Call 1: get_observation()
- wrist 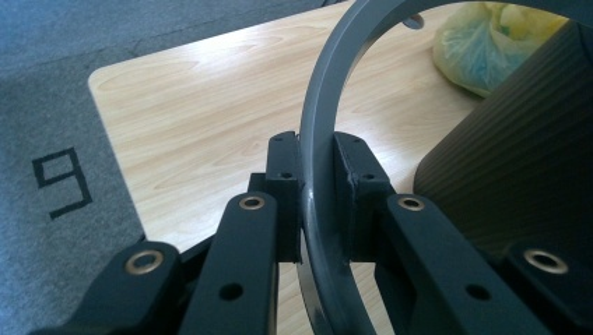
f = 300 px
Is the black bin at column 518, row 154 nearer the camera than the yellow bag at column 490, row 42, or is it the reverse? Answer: the black bin
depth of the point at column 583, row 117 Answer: 19.6 centimeters
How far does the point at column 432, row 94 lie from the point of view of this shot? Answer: 49.7 centimeters
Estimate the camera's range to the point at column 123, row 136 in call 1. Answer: 38.5 centimeters
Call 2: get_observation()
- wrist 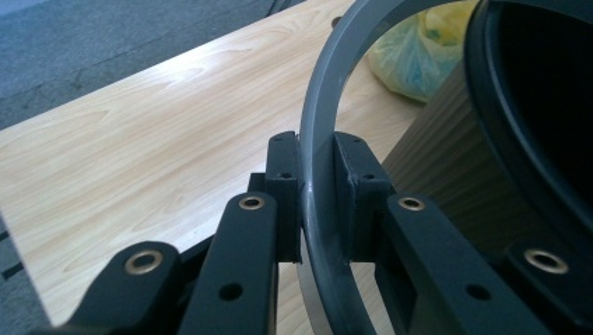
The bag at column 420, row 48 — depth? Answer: 40.1 centimeters
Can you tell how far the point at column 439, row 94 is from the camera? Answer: 22.4 centimeters
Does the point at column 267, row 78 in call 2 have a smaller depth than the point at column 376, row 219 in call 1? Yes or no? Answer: no
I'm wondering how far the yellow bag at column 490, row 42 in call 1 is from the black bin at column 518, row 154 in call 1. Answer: 26.8 centimeters
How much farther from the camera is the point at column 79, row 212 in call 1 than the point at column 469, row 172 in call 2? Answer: 73.7 centimeters
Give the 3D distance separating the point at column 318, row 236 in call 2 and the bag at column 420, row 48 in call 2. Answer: 39.3 centimeters
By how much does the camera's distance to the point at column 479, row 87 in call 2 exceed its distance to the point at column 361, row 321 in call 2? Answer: 6.7 centimeters
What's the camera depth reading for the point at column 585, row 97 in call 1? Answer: 19.4 centimeters
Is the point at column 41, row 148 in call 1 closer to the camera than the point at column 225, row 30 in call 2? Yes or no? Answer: yes
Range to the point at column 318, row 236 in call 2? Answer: 9.0 centimeters
